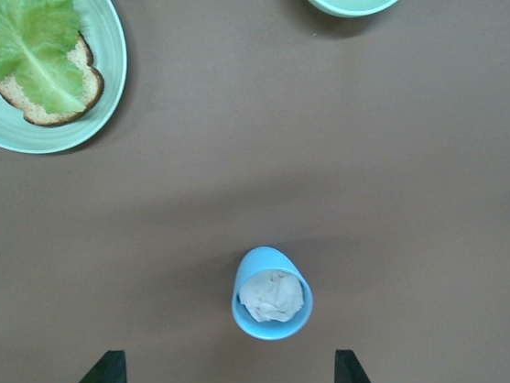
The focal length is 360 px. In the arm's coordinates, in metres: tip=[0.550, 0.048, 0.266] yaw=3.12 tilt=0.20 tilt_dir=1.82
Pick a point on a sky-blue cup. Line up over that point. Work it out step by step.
Sky-blue cup: pixel (271, 293)
Spot straight below the gripper: (232, 213)
Error right in the image ≈ 0.040 m
Error up in the image ≈ -0.072 m
Image right, in the arm's axes = (cos(yaw), sin(yaw)) = (cos(3.12), sin(3.12)) = (-1.000, 0.022)
Image up, in the arm's axes = (-sin(yaw), cos(yaw)) = (-0.022, -1.000)
Move = error right × image right + error up × image up = 0.040 × (-1.000, 0.022) + (-0.072) × (-0.022, -1.000) = (-0.038, 0.073) m
Goal = tip + move = (0.550, 0.048) + (-0.038, 0.073) = (0.512, 0.121) m
Length of the move = √((-0.038)² + 0.073²) = 0.082 m
Lined up already (within 0.02 m)? 0.082 ≥ 0.02, so no
